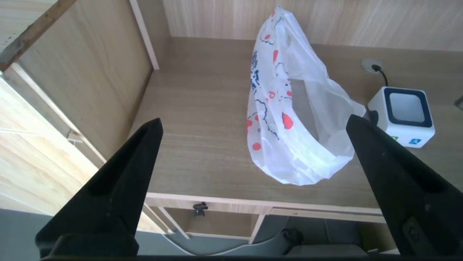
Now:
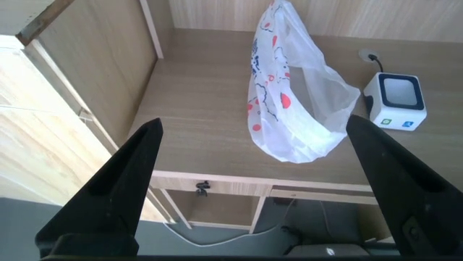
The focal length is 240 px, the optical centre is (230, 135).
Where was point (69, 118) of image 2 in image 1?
[56, 140]
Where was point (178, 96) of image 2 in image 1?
[174, 110]
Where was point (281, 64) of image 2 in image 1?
[282, 82]
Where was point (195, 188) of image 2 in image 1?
[193, 208]
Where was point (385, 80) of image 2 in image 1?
[391, 94]
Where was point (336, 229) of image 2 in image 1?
[337, 239]
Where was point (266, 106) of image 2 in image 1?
[267, 124]
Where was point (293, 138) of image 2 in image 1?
[295, 160]
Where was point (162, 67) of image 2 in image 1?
[158, 79]
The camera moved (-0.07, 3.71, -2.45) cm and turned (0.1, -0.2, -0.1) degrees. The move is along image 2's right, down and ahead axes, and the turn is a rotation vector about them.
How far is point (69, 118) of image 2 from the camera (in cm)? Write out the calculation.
Match in image 1: (56, 140)
Lens distortion: small
With the camera's turn undone = (56, 140) rotated by (-0.1, 0.2, 0.1) degrees = (57, 140)
Disparity in y = 140 − 118 = 22 px
Pixels from centre = 140 − 135 = 5 px
Depth = (focal length × move down − pixels from centre × move ahead) ÷ disparity = (240 × 3.71 − 5 × (-2.45)) ÷ 22 = (890.4 − (-12.25)) ÷ 22 = 902.65 ÷ 22 = 41.0 cm
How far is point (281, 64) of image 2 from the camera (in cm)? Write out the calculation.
Match in image 1: (282, 82)
Lens distortion: small
With the camera's turn undone = (282, 82) rotated by (-0.1, 0.2, 0.1) degrees = (283, 82)
Disparity in y = 82 − 64 = 18 px
Pixels from centre = 82 − 135 = -53 px
Depth = (focal length × move down − pixels from centre × move ahead) ÷ disparity = (240 × 3.71 − (-53) × (-2.45)) ÷ 18 = (890.4 − 129.85) ÷ 18 = 760.55 ÷ 18 = 42.3 cm
